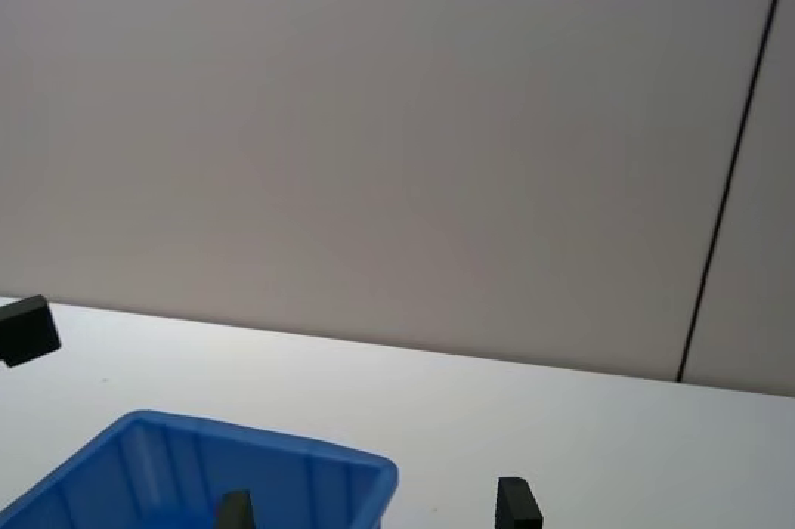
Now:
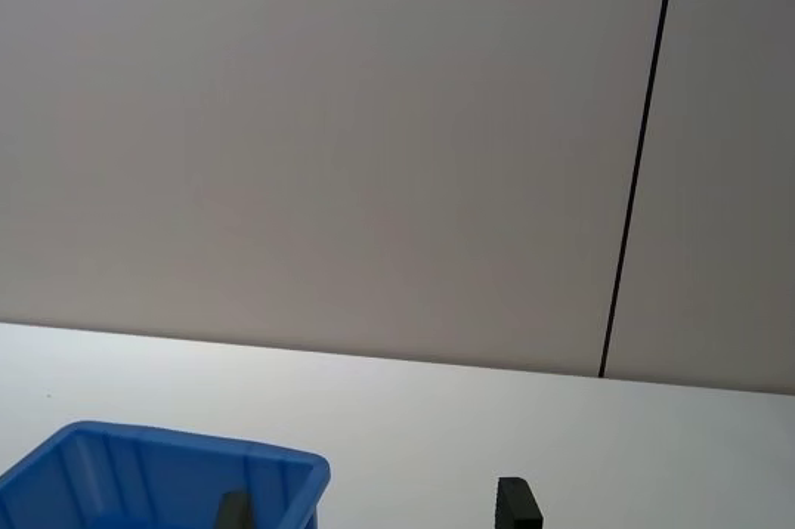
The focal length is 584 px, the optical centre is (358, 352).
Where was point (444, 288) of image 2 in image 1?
[512, 282]
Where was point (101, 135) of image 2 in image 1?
[163, 119]
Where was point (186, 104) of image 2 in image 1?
[250, 87]
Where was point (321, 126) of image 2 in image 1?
[389, 109]
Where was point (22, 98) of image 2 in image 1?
[88, 82]
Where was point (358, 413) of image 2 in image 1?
[419, 410]
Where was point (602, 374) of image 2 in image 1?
[679, 378]
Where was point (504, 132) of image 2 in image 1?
[587, 115]
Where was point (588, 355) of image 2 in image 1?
[667, 357]
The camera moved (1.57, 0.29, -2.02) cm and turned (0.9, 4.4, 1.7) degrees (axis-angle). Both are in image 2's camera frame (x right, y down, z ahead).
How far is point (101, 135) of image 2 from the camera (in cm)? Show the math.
Same point in image 1: (163, 119)
Lens distortion: small
Without the rotation = (163, 119) rotated by (-0.9, -4.4, -1.7) degrees = (106, 130)
Disparity in x = 106 - 101 = 5 px, too small to triangulate
Estimated depth ≈ 56.9 cm
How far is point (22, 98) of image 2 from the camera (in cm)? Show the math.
Same point in image 1: (88, 82)
Lens distortion: small
Without the rotation = (88, 82) rotated by (-0.9, -4.4, -1.7) degrees = (25, 92)
Disparity in y = 92 - 98 = -6 px, too small to triangulate
Estimated depth ≈ 57.0 cm
